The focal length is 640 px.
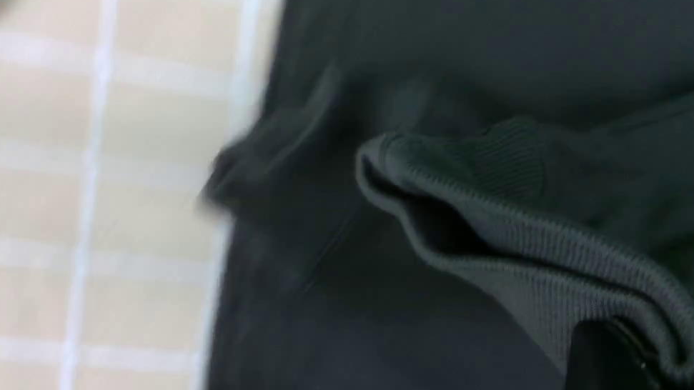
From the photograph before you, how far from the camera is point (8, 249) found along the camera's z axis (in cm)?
23.4

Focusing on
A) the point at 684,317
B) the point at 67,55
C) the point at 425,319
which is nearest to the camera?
the point at 684,317

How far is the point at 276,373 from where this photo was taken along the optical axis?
0.859 feet

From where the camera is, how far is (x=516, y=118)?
0.237 metres

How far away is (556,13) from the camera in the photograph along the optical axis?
255 mm

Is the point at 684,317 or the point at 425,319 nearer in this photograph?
the point at 684,317

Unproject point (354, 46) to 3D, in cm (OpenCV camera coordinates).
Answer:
(0.3, -5.6, 24.7)

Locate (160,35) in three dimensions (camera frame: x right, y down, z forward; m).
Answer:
(-0.065, -0.056, 0.233)

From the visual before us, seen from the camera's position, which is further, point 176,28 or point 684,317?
point 176,28

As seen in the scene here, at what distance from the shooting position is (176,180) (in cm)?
24.2

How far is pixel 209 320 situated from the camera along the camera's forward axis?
0.254 metres

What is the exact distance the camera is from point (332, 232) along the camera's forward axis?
0.255 metres

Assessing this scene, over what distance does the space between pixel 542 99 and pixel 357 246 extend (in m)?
0.095

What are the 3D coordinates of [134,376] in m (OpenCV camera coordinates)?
(-0.081, 0.070, 0.251)

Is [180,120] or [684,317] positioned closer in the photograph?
[684,317]

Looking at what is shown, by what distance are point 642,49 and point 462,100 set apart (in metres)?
0.080

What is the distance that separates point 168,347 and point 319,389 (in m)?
0.062

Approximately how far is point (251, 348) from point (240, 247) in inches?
1.65

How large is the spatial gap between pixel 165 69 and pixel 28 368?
120 millimetres

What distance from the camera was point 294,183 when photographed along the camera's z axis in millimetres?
248

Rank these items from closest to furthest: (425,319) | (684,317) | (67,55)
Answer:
1. (684,317)
2. (67,55)
3. (425,319)

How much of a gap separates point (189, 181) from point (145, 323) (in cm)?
5.7

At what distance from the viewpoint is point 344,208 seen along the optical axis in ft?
0.829
